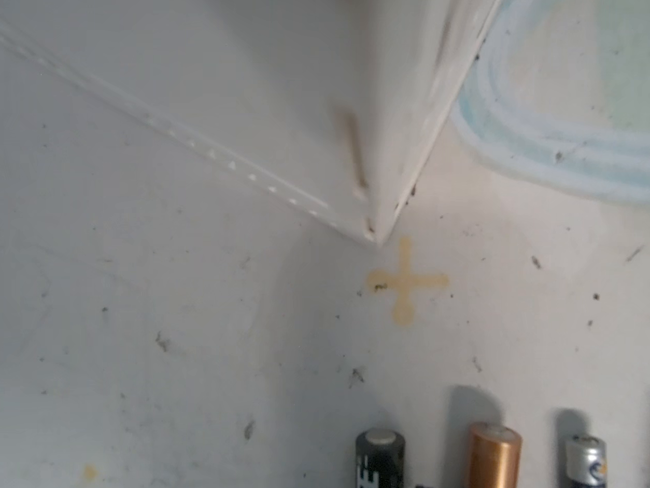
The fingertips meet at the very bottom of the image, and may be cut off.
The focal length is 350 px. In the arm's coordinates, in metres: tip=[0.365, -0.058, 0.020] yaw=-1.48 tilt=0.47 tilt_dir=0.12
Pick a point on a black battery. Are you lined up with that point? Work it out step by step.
Black battery: pixel (378, 476)
Where the gripper would land: (377, 487)
Offset right in the picture ~ 0.000 m
Offset up in the picture ~ 0.004 m
Picture right, in the arm's axes = (cos(yaw), sin(yaw)) = (cos(-1.48), sin(-1.48)) = (0.091, -0.996)
Picture up, in the arm's axes = (-sin(yaw), cos(yaw)) = (0.996, 0.091)
Move = offset right * picture right + offset up * picture up = 0.000 * (0.091, -0.996) + 0.004 * (0.996, 0.091) = (0.004, 0.000) m
New position = tip + move = (0.365, -0.058) + (0.004, 0.000) = (0.369, -0.058) m
Length of the move = sqrt(0.004**2 + 0.000**2) = 0.004 m
Lined up (within 0.02 m)? 0.004 < 0.02, so yes
